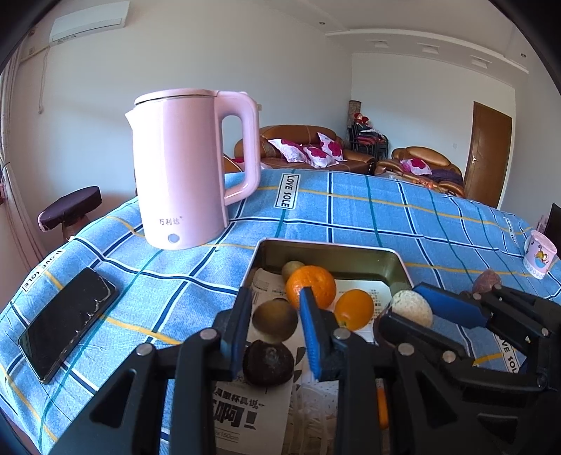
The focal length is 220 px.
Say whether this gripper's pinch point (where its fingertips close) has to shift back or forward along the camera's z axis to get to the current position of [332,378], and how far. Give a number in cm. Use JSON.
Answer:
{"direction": "back", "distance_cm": 6.4}

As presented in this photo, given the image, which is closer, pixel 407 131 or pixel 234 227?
pixel 234 227

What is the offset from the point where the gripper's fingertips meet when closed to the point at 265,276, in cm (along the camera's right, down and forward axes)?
(-0.9, 0.5, 9.9)

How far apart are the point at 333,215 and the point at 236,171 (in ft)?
2.691

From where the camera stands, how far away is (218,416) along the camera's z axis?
0.102m

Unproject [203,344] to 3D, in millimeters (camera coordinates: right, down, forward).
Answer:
(-27, 40, 70)

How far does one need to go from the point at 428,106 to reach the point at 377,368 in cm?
454.0

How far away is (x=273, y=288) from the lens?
0.217 meters

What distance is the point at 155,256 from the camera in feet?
0.852

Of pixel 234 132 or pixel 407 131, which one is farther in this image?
pixel 407 131

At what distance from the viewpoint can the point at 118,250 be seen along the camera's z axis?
25.3 cm

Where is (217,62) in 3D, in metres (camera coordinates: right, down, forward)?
(-0.630, -1.978, 1.721)

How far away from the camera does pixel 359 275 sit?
22.8 centimetres

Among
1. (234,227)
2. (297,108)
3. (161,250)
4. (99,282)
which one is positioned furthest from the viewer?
(297,108)

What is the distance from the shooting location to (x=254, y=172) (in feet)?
0.986

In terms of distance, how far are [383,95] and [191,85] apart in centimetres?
360.1

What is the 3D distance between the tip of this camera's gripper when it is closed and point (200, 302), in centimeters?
9.7

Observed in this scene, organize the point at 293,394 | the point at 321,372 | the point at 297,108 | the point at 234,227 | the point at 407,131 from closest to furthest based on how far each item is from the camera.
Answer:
the point at 321,372
the point at 293,394
the point at 234,227
the point at 297,108
the point at 407,131

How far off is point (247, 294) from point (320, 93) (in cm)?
393.1

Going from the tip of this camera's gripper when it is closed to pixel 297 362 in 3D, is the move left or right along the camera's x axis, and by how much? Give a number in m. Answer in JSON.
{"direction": "right", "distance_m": 0.019}

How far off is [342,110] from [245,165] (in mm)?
4337

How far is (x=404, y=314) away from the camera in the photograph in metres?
0.104

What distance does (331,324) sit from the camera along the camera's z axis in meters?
0.088

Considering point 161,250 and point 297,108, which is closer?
point 161,250

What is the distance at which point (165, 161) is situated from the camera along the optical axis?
229 mm

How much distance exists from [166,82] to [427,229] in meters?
2.346

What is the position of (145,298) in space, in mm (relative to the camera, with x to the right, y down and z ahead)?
(-138, 63, 193)
